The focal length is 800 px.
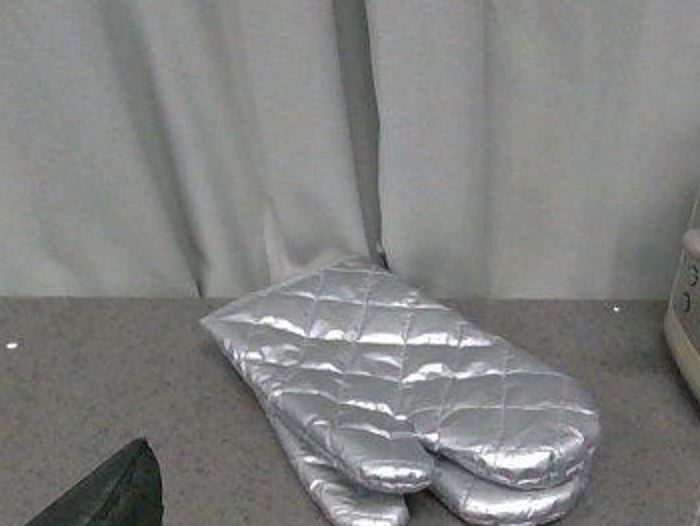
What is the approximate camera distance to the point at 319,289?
61.0cm

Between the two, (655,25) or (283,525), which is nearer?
(283,525)

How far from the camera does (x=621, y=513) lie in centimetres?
45.8

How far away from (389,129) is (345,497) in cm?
26.4

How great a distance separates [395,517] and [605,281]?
12.24 inches

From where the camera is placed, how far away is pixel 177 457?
51.2 cm

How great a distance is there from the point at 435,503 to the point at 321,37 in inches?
12.55

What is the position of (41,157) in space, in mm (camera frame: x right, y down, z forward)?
(-232, -79, 625)

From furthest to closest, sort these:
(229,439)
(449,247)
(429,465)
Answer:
(449,247), (229,439), (429,465)

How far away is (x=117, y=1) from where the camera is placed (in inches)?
22.45

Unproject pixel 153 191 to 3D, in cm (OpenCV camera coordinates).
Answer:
(-15.1, -5.5, 63.5)

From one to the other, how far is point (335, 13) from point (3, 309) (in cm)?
36.0

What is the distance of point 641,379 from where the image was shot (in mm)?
568

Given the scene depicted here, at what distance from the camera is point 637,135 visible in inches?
23.11

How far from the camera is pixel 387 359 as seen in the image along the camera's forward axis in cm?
54.7

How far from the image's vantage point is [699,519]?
451 millimetres

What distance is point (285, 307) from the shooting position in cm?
59.1

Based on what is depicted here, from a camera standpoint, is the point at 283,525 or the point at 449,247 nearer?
the point at 283,525

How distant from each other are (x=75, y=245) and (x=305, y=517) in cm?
32.1

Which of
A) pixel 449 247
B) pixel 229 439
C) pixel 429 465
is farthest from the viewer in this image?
pixel 449 247

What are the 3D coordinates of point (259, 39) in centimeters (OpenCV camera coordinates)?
(-6.1, -15.2, 55.9)

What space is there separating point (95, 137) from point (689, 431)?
0.476m

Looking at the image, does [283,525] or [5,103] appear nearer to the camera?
[283,525]
